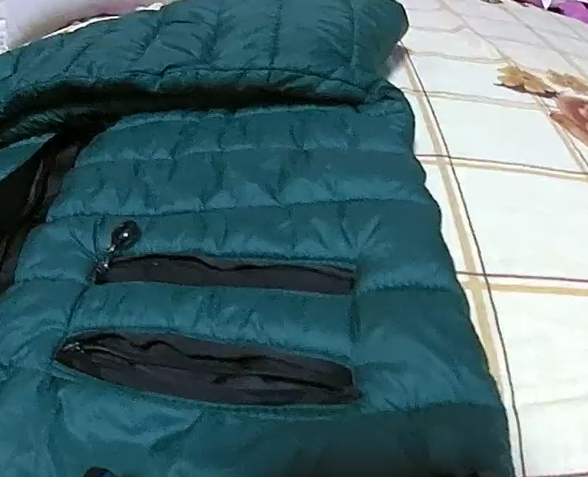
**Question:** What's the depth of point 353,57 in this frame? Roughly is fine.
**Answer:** 28 cm from the camera.

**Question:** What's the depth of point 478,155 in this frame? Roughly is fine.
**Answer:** 26 cm from the camera.

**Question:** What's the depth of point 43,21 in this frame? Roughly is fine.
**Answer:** 70 cm from the camera.

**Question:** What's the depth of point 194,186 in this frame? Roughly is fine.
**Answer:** 21 cm from the camera.

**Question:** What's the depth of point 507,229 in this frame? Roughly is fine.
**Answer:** 22 cm from the camera.

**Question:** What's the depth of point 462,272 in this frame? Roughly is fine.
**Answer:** 20 cm from the camera.

